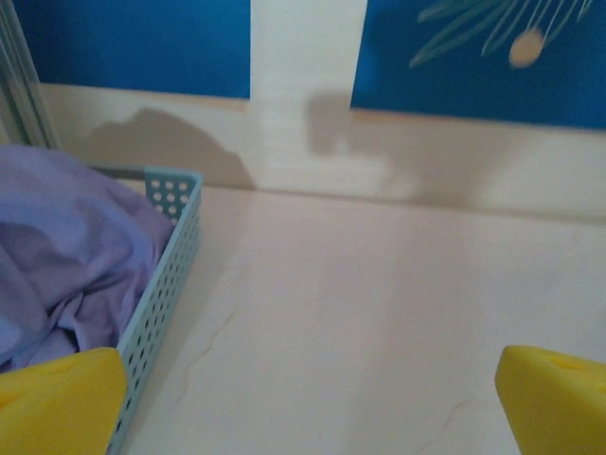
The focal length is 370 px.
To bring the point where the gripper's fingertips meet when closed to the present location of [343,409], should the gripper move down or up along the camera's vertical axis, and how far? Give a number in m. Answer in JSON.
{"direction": "down", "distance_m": 0.108}

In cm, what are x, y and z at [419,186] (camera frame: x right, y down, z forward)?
(16.4, -5.8, 52.6)

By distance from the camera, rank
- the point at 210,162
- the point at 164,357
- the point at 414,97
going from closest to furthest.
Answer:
the point at 164,357
the point at 414,97
the point at 210,162

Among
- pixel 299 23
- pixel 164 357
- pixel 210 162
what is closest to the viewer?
pixel 164 357

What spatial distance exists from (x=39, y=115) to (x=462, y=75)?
514mm

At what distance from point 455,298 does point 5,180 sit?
40.3cm

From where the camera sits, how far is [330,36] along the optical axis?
0.411 metres

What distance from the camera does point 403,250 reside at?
1.484 ft

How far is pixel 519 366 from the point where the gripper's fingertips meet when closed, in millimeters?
49

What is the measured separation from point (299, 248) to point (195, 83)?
23.2cm

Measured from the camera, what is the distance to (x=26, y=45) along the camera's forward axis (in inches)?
16.29

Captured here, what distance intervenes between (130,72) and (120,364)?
1.418 feet

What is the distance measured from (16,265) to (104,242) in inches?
2.16

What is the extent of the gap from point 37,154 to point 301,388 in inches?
10.42

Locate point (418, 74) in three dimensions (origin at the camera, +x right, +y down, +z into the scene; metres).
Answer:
(0.134, -0.179, 0.434)

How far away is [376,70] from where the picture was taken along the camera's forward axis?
432 millimetres

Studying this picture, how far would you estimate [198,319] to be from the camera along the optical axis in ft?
1.135

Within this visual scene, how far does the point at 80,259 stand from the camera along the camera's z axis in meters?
0.260

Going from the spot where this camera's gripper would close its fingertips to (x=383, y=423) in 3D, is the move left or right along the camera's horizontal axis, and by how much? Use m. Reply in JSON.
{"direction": "right", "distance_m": 0.060}

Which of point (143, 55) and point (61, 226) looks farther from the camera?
point (143, 55)

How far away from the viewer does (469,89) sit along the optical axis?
0.445m

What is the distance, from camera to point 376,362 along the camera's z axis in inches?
12.86

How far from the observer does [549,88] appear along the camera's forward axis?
0.444m

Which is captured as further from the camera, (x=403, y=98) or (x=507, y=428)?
(x=403, y=98)

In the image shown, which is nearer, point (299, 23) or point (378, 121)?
point (299, 23)

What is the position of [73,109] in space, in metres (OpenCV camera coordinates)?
(-0.288, -0.147, 0.461)

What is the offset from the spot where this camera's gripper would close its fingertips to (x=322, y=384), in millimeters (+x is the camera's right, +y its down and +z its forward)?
(14, 95, 213)
